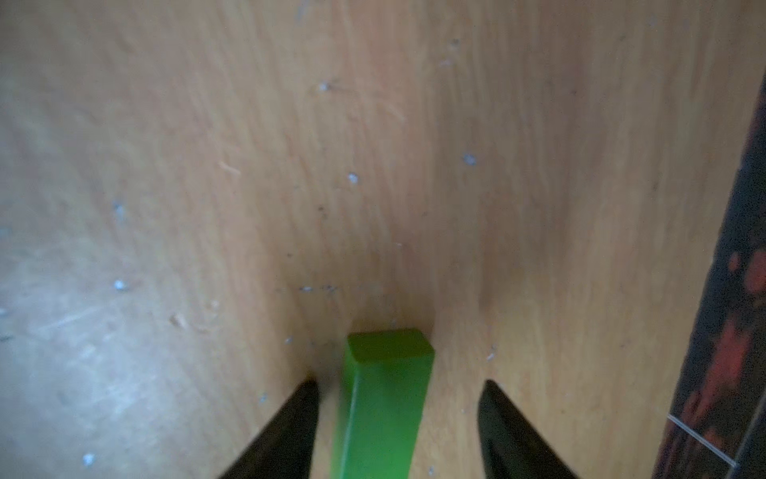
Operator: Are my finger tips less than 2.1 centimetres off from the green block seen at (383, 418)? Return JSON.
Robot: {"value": true}
